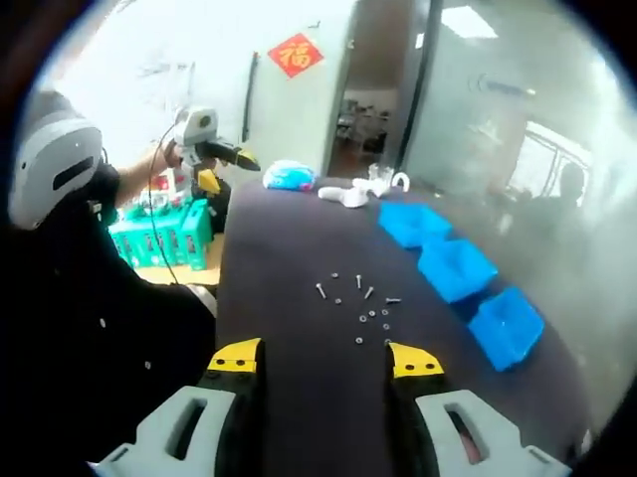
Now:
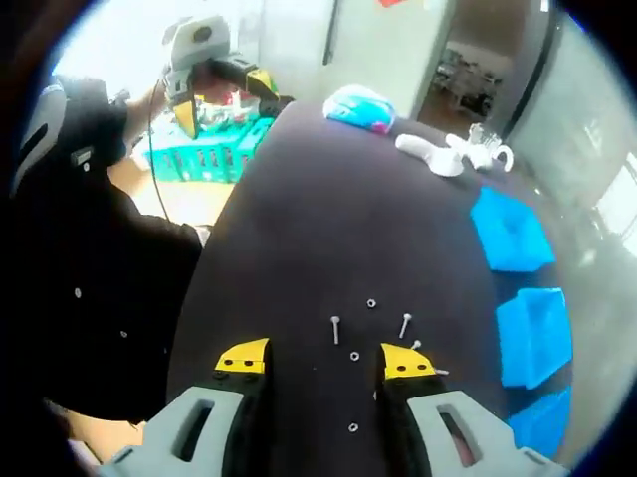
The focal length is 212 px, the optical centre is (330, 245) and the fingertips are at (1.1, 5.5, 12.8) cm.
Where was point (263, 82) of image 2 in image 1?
[250, 159]
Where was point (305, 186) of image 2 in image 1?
[272, 231]
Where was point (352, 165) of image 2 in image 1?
[296, 214]
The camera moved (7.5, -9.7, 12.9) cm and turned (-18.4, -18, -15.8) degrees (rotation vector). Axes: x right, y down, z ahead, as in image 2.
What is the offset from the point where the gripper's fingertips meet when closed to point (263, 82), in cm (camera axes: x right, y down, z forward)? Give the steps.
Same point in image 1: (250, 159)
Lens distortion: too large to triangulate
Depth ≈ 17.2 cm
Right of the camera ≈ -7.4 cm
Down from the camera ≈ -17.8 cm
Offset = (right, down, depth) - fingertips = (-7.4, -17.8, 17.2) - (1.1, 5.5, 12.8) = (-8.5, -23.3, 4.4) cm
Between the fingers? no
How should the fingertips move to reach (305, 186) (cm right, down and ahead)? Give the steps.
Same point in image 1: (272, 231)
Lens distortion: small
Corrected for the turn = (272, 231) rotated by (18.4, 18, 15.8) degrees = (354, 153)
Parallax in x = 354 - 305 = 49 px
Pixels from centre = 354 - 330 = 24 px
Depth = (focal length · move right - pixels from centre · move ahead) / parallax = (212 · 7.5 - 24 · 12.9) / 49 = (1590 - 309.6) / 49 = 1280.4 / 49 = 26.1 cm
Right of the camera ≈ -3.2 cm
Down from the camera ≈ -7.5 cm
Offset = (right, down, depth) - fingertips = (-3.2, -7.5, 26.1) - (1.1, 5.5, 12.8) = (-4.3, -13.0, 13.3) cm
Between the fingers? no
